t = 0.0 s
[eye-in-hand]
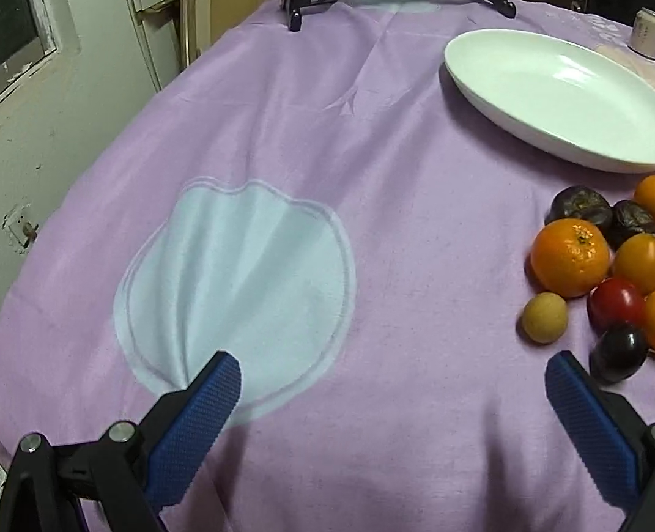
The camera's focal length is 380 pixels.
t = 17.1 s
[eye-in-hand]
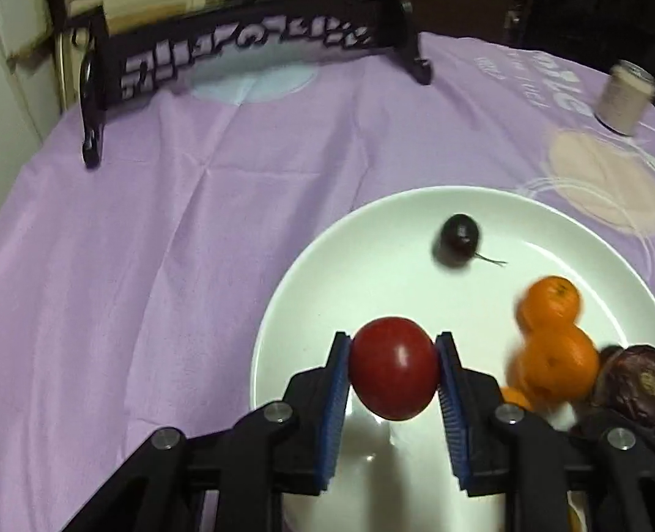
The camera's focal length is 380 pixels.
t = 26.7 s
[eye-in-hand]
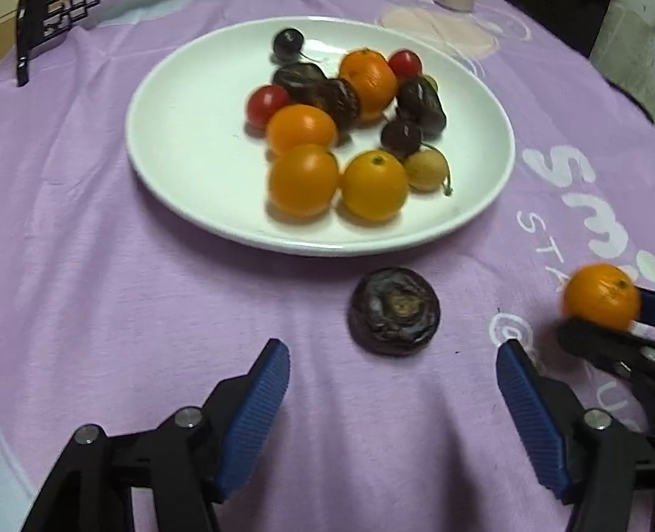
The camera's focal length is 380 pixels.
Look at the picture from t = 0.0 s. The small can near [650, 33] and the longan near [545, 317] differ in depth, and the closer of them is the longan.
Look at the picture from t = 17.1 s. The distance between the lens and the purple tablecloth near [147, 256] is 24.4cm.
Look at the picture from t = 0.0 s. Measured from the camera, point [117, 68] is 106.4cm away.
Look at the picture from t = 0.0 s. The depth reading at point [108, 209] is 25.6cm.
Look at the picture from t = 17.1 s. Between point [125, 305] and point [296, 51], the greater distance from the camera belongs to point [296, 51].
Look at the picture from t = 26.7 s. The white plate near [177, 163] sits 20.5cm from the camera.
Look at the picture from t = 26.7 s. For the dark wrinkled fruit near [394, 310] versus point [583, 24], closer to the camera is the dark wrinkled fruit near [394, 310].
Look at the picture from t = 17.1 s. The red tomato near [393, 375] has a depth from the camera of 10.3cm.
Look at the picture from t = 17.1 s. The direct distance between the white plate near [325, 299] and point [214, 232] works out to 10.3cm.
